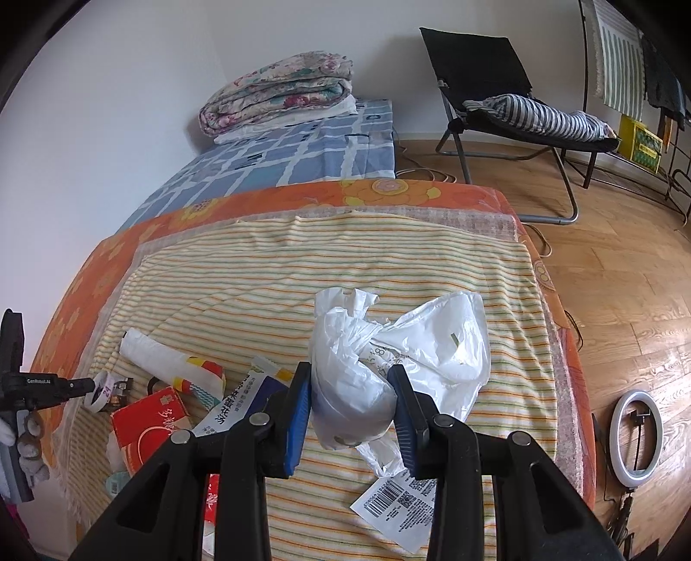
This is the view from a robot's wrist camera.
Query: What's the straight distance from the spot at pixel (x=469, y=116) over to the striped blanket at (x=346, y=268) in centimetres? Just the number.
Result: 68.8
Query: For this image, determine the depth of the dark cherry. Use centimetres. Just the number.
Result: not in the image
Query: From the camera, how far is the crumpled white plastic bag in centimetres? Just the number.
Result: 11.6
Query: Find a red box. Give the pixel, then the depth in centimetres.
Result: (x=149, y=419), 16.9 centimetres
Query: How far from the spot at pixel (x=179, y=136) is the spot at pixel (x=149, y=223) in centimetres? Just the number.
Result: 80.5
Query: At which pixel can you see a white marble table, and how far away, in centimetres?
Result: can't see any white marble table
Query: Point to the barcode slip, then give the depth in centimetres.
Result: (x=397, y=505), 14.1 centimetres
